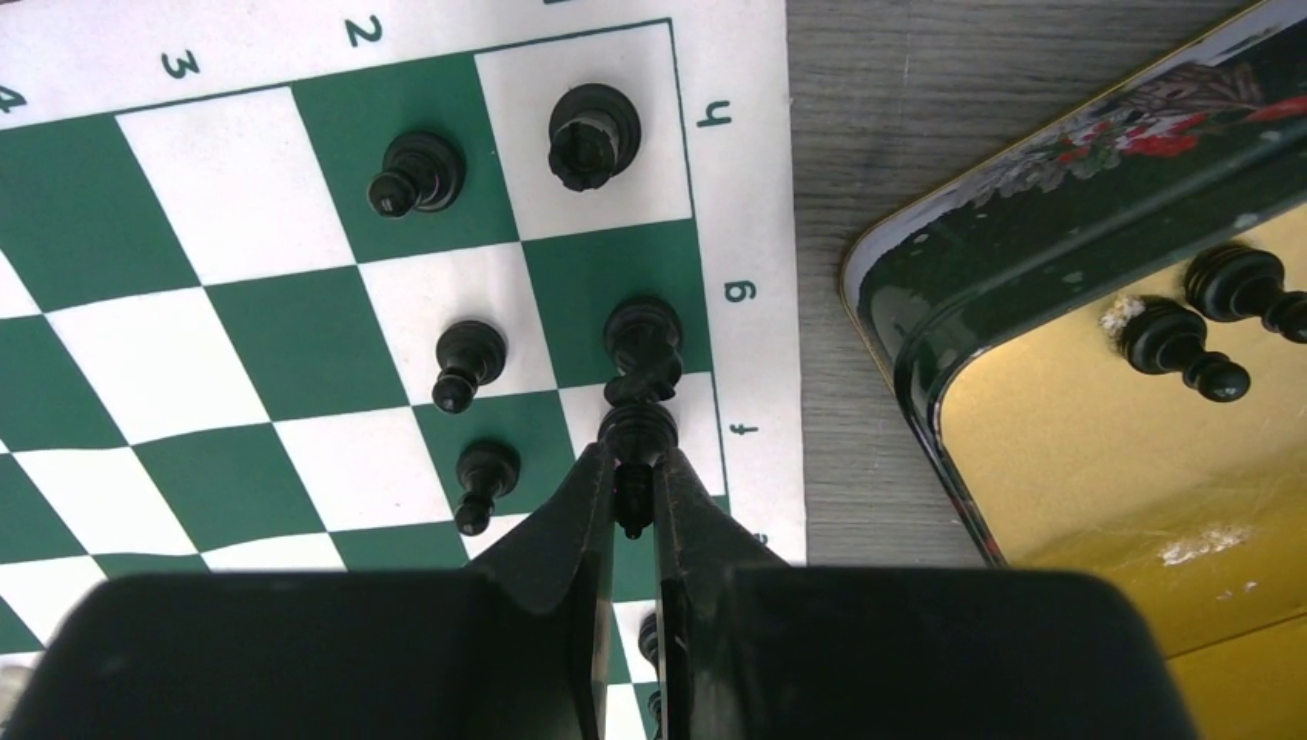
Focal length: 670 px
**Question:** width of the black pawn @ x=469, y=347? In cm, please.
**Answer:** Best guess: 1.4 centimetres.

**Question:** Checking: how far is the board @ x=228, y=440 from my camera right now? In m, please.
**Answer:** I'd estimate 0.170 metres.

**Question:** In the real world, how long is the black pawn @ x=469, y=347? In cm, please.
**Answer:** I'd put the black pawn @ x=469, y=347 at 2.0 centimetres.

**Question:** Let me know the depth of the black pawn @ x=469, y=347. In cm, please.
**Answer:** 14.8 centimetres, roughly.

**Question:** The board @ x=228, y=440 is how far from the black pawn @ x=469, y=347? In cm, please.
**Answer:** Somewhere around 7.5 centimetres.

